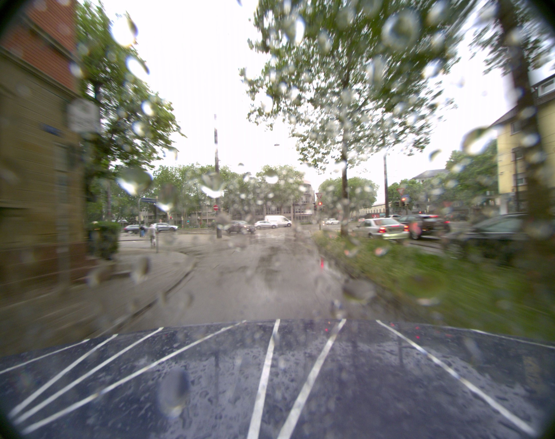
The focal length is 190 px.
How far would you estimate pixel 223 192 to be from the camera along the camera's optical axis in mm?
72438

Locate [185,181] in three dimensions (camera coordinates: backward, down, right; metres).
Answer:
(-54.30, -11.26, -25.84)

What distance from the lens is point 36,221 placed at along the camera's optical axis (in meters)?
3.98

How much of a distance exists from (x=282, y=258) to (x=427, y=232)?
8.73 metres

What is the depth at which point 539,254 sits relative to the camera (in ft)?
7.83

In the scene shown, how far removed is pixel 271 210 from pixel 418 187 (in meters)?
49.8

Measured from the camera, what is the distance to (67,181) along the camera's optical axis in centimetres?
462

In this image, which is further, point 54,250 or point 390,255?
point 390,255

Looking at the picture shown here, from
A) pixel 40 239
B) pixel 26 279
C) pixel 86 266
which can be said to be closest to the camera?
pixel 26 279

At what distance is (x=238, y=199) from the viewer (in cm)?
6614

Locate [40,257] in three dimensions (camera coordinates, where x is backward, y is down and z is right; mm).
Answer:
(-4002, 731, -4884)

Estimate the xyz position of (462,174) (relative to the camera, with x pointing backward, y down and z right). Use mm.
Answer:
(-30088, -7321, 28386)

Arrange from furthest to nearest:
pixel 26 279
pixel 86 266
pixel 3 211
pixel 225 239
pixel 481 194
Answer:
pixel 481 194 > pixel 225 239 > pixel 86 266 > pixel 26 279 > pixel 3 211

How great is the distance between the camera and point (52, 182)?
430 cm

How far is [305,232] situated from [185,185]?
46297 millimetres

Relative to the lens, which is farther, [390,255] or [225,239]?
[225,239]

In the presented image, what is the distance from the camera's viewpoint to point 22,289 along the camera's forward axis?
12.0 feet

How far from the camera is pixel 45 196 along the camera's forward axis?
4183 millimetres

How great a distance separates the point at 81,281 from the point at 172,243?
42.9 feet

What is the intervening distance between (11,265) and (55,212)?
1132 millimetres

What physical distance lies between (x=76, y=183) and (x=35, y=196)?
36.5 inches

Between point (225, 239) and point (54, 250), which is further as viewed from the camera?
point (225, 239)

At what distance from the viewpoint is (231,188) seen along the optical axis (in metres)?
59.1
